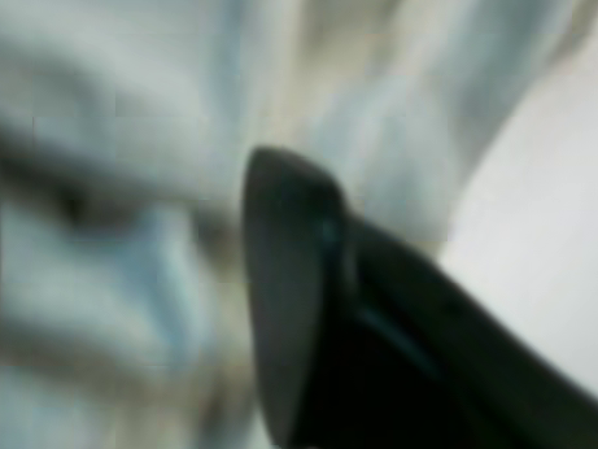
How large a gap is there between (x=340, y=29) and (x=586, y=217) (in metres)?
0.091

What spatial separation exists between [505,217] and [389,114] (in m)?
0.045

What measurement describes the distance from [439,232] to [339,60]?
55 mm

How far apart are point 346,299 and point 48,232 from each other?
0.107 meters

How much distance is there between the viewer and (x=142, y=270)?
176 millimetres

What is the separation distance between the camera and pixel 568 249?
229 mm

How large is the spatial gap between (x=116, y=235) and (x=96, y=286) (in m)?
0.014

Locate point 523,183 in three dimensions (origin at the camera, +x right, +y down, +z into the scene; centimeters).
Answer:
(6.0, -1.1, 22.3)

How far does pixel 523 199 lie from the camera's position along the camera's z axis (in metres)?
0.223

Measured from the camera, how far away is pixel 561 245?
22.8cm

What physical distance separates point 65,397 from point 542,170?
0.148 meters

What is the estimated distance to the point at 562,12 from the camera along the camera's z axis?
0.227 meters

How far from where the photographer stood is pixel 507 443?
6.6 cm

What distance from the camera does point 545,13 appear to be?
225 millimetres

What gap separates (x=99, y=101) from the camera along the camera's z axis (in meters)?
0.172

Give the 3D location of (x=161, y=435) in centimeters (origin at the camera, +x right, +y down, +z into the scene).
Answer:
(-3.5, 5.4, 17.8)

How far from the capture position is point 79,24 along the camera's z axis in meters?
0.172

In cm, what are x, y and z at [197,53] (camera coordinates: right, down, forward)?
(-2.7, -4.4, 18.5)
